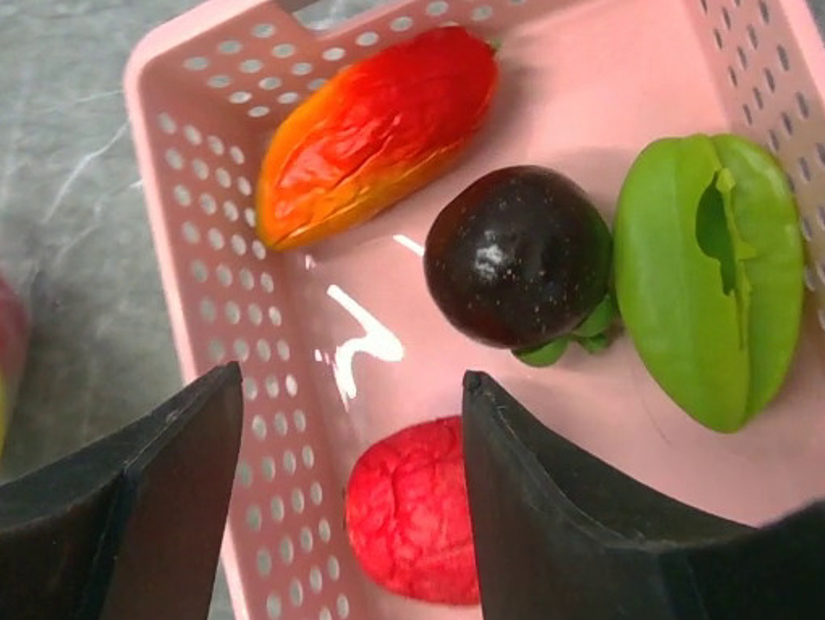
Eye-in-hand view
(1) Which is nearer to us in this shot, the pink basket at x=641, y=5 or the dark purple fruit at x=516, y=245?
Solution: In the comparison between the pink basket at x=641, y=5 and the dark purple fruit at x=516, y=245, the closer to the camera is the dark purple fruit.
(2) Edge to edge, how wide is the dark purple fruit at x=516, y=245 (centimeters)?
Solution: To grasp the dark purple fruit at x=516, y=245, the gripper must open about 6.2 centimeters.
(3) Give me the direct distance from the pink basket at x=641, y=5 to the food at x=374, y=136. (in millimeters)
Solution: Going straight from the pink basket at x=641, y=5 to the food at x=374, y=136 covers 122 millimeters.
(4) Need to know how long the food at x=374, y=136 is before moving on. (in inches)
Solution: Judging from the image, the food at x=374, y=136 is about 4.2 inches long.
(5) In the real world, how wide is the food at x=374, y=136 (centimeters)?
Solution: A grasp on the food at x=374, y=136 requires a jaw opening of about 5.3 centimeters.
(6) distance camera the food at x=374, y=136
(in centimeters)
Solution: The food at x=374, y=136 sits 25.7 centimeters from the camera.
